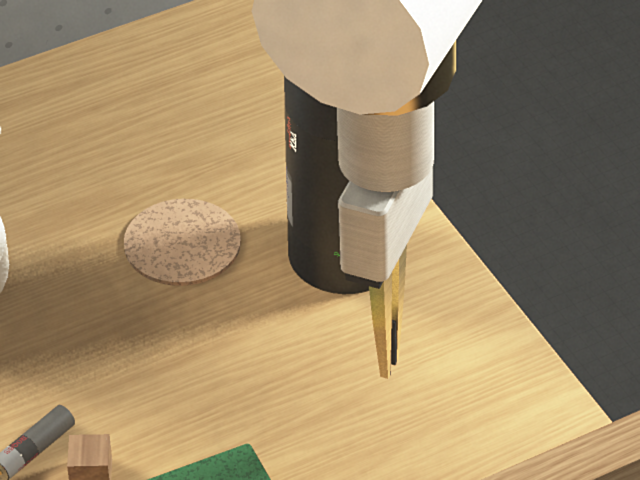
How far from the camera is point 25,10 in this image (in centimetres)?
202.6

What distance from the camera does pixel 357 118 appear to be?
142.5 centimetres

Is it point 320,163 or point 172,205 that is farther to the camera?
point 172,205

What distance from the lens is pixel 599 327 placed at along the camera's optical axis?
2.881 metres

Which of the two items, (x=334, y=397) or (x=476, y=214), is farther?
(x=476, y=214)

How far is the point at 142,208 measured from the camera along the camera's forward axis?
183.9 centimetres

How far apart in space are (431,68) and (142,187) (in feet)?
1.821

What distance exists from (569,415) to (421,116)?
0.348m

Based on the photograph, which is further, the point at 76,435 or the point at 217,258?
the point at 217,258

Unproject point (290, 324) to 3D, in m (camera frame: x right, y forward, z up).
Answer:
(-0.022, 1.754, -0.062)

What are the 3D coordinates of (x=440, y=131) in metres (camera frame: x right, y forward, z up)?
(0.157, 3.123, 0.141)

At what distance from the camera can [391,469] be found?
1.659m

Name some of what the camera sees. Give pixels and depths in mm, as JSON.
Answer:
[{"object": "cube", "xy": [89, 457], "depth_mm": 1633}]

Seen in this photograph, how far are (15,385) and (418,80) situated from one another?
19.82 inches

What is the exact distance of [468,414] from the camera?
5.555 feet

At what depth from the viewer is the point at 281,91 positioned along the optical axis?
76.03 inches

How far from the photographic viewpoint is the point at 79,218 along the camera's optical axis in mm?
1832

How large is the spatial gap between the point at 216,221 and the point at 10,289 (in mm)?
165
